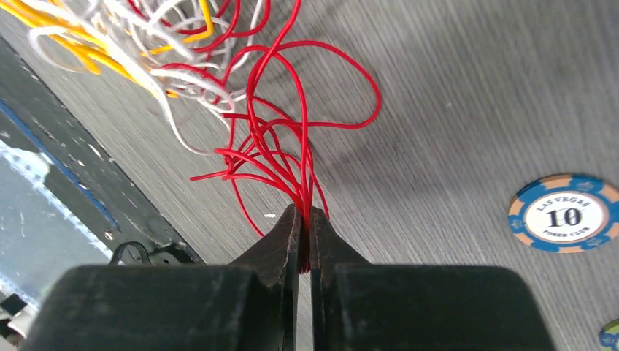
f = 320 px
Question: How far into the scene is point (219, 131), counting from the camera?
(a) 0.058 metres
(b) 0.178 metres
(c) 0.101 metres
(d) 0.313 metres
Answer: (b)

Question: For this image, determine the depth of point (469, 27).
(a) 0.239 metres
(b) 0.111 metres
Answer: (b)

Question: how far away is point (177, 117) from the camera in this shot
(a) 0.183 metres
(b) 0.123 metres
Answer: (a)

